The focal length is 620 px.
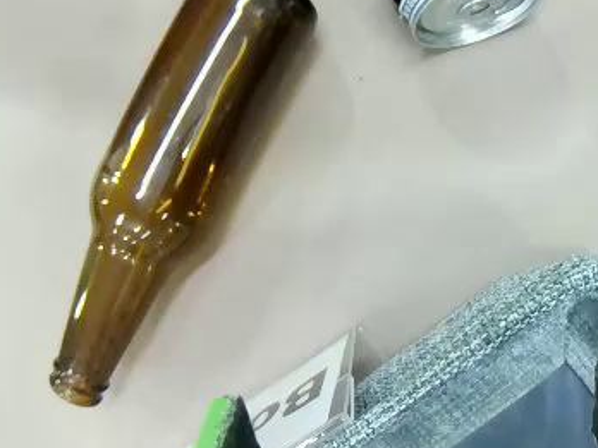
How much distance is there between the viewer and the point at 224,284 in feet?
0.88

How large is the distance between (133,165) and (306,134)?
0.250ft

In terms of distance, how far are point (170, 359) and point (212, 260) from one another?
49 mm

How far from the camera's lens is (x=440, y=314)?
0.787 ft

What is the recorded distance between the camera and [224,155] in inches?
9.43

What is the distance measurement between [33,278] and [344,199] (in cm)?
16.6

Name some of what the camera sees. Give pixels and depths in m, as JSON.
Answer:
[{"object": "brown bottle", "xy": [177, 160], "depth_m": 0.231}]

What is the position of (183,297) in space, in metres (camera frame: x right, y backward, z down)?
(-0.052, -0.274, 0.033)

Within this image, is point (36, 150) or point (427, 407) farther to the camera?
point (36, 150)

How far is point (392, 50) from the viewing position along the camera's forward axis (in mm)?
257

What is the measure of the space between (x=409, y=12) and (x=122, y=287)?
152mm

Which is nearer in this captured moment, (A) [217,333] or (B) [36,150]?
(A) [217,333]

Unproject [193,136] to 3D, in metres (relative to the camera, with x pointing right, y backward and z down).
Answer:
(-0.040, -0.230, -0.033)

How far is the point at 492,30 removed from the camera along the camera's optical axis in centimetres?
23.9

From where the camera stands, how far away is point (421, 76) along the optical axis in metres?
0.25

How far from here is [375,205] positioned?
253 mm

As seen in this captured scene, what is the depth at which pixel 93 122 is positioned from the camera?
29.9 cm

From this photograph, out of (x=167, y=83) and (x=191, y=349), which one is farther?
(x=191, y=349)
